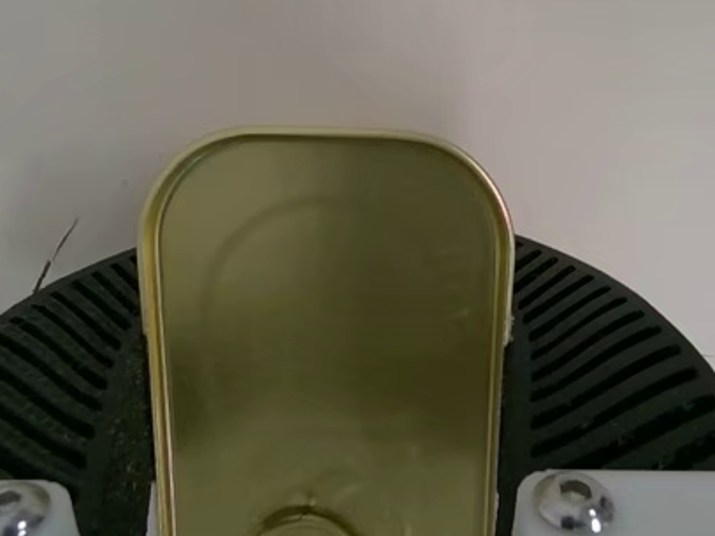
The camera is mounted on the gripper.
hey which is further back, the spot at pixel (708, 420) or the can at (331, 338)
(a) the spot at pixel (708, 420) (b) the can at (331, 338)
(b)
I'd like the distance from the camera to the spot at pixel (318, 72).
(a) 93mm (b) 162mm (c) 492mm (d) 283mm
(b)
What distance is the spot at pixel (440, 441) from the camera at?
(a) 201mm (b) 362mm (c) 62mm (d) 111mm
(d)
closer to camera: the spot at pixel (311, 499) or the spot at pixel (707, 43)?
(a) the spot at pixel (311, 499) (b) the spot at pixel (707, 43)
(a)
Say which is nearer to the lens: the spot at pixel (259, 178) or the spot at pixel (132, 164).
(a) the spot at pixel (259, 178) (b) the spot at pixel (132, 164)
(a)
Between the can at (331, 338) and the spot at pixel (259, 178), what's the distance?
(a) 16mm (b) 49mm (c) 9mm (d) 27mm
(d)
